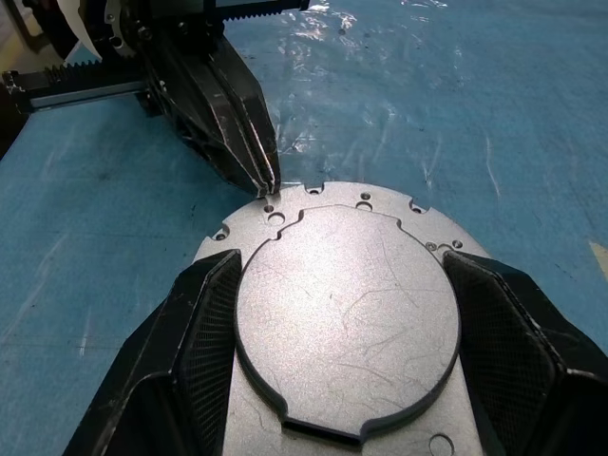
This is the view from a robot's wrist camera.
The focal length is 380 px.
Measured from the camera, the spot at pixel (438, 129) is 0.209m away.
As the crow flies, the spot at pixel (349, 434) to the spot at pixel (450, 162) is 0.160m.
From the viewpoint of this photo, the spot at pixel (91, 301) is 0.140m away.
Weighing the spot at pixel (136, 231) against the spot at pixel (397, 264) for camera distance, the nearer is the spot at pixel (397, 264).
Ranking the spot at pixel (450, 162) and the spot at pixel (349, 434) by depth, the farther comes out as the spot at pixel (450, 162).
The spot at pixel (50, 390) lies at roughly 0.123m from the camera.
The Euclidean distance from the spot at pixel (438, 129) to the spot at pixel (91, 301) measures 0.189m.
